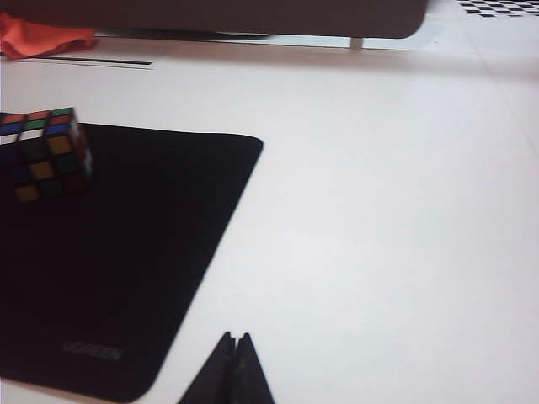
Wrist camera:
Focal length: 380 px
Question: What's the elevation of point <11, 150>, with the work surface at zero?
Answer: 5.5 cm

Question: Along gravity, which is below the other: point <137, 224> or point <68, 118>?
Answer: point <137, 224>

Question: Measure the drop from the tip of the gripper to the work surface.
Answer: 11.8 cm

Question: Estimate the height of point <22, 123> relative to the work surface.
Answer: 6.1 cm

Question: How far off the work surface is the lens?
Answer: 20.6 cm

